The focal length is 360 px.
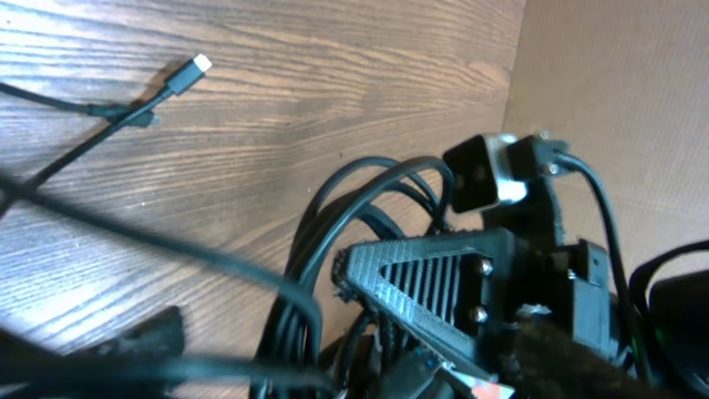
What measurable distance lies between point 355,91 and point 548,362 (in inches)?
13.44

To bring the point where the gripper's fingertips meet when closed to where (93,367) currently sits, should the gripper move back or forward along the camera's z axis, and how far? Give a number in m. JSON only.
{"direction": "back", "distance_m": 0.032}

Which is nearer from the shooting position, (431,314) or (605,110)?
(431,314)

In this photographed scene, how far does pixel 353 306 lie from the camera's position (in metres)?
0.495

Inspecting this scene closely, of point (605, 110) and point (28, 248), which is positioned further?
point (605, 110)

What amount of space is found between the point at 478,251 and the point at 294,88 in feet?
0.732

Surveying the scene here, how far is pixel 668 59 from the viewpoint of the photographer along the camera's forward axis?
632mm

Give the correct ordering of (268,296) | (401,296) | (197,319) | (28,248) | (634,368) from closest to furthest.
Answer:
(401,296) → (634,368) → (28,248) → (197,319) → (268,296)

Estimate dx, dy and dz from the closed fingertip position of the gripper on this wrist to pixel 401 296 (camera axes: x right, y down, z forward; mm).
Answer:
(20, 6, 52)

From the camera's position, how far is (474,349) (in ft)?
0.484

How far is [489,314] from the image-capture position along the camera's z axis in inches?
6.03

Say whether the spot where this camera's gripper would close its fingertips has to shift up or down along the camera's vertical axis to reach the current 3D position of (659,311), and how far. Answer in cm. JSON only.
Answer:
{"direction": "down", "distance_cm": 2.1}

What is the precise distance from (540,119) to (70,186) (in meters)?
0.824

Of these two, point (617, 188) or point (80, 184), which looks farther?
point (617, 188)

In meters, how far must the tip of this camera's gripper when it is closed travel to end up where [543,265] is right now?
0.111

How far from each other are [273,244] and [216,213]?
7.3 cm

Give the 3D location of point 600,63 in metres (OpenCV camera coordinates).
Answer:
(0.475, -0.264, 0.691)

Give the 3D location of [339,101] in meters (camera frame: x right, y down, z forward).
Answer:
(-0.017, -0.100, 0.366)

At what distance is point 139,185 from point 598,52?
81.0 cm

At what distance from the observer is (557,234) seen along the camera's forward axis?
177mm

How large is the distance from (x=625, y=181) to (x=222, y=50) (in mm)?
786

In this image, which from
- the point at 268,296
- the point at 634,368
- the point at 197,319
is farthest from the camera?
the point at 268,296

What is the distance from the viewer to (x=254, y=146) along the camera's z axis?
0.297 meters

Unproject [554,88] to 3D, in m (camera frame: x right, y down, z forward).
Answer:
(0.417, -0.235, 0.749)

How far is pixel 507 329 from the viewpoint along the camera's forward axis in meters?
0.153

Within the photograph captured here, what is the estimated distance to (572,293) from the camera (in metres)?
0.148

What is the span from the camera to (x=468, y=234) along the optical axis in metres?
0.163
